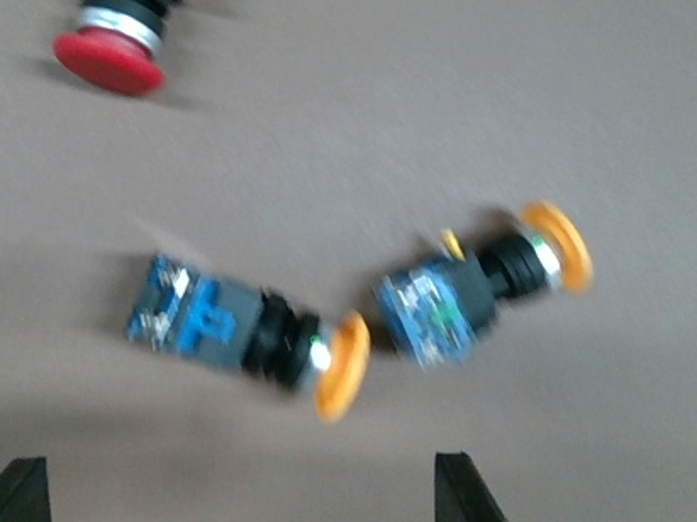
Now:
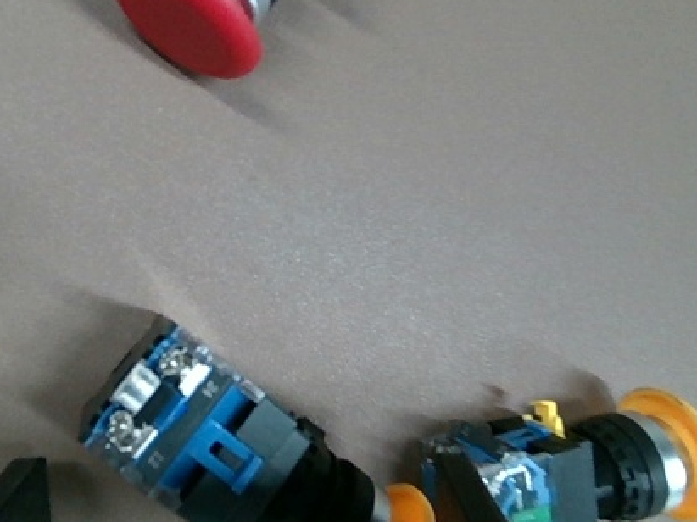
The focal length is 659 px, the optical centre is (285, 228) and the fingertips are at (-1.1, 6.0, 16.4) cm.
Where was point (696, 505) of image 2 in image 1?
[572, 277]
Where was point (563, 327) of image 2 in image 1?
[459, 181]
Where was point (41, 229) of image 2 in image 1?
[72, 223]
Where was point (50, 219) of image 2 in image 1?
[75, 216]
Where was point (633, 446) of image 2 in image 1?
[514, 248]
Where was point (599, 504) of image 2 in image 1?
[494, 294]
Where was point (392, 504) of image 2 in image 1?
[338, 327]
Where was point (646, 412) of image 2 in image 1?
[528, 222]
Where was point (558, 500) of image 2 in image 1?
[461, 300]
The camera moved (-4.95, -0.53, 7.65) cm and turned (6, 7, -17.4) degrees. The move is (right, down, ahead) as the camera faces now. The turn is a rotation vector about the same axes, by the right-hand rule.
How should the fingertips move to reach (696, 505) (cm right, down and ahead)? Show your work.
Match in image 1: (572, 277)
Lens distortion: small
With the camera's turn undone = (572, 277) rotated by (-6, -7, 17.4) degrees = (449, 413)
Parallax in x = 449 - 696 = -247 px
Pixels from centre = 449 - 285 = 164 px
Depth = (focal length * move right - pixels from centre * move ahead) / parallax = (659 * (-4.95) - 164 * 7.65) / (-247) = (-3262.05 - 1254.6) / (-247) = -4516.65 / (-247) = 18.3 cm
Right of the camera ≈ 11.6 cm
Down from the camera ≈ 7.8 cm
Offset = (right, down, depth) - fingertips = (11.6, 7.8, 18.3) - (-1.1, 6.0, 16.4) = (12.7, 1.8, 1.9) cm
If I closed now, would that point be between the fingertips? no
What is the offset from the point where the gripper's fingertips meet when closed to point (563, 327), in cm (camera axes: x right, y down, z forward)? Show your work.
Match in image 1: (459, 181)
Lens distortion: small
With the camera's turn undone = (459, 181) rotated by (-6, -7, 17.4) degrees = (372, 290)
Parallax in x = 372 - 563 = -191 px
Pixels from centre = 372 - 285 = 87 px
Depth = (focal length * move right - pixels from centre * move ahead) / parallax = (659 * (-4.95) - 87 * 7.65) / (-191) = (-3262.05 - 665.55) / (-191) = -3927.6 / (-191) = 20.6 cm
Right of the camera = (x - centre x) * depth / focal length = (563 - 285) * 20.6 / 659 = 8.7 cm
Down from the camera = (y - centre y) * depth / focal length = (327 - 228) * 20.6 / 659 = 3.1 cm
Offset = (right, down, depth) - fingertips = (8.7, 3.1, 20.6) - (-1.1, 6.0, 16.4) = (9.8, -2.9, 4.2) cm
If I closed now, would that point be between the fingertips? no
